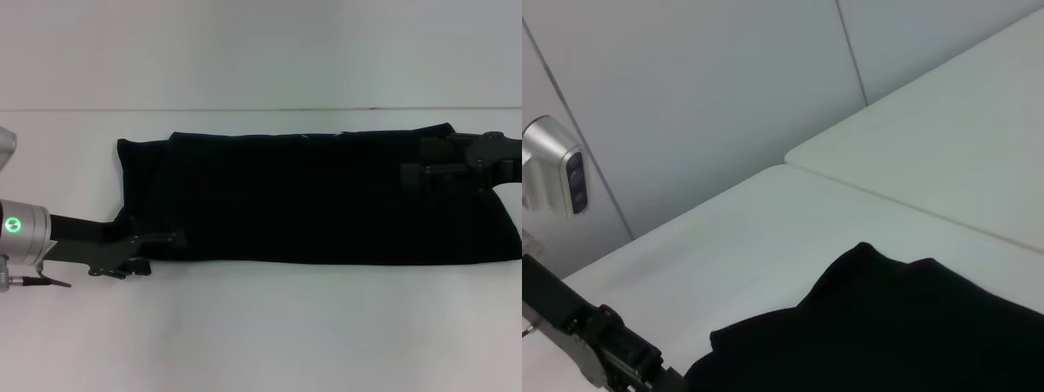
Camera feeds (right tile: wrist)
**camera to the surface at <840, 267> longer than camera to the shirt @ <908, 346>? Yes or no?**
Yes.

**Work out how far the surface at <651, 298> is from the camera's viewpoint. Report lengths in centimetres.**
Approximately 68.8 centimetres.

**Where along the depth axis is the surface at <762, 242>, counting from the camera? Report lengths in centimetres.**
Approximately 71.3 centimetres.

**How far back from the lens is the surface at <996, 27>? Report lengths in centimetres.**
Approximately 107.6 centimetres.

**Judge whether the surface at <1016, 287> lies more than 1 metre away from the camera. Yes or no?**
No.

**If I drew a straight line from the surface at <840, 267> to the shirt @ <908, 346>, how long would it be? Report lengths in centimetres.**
Approximately 13.6 centimetres.

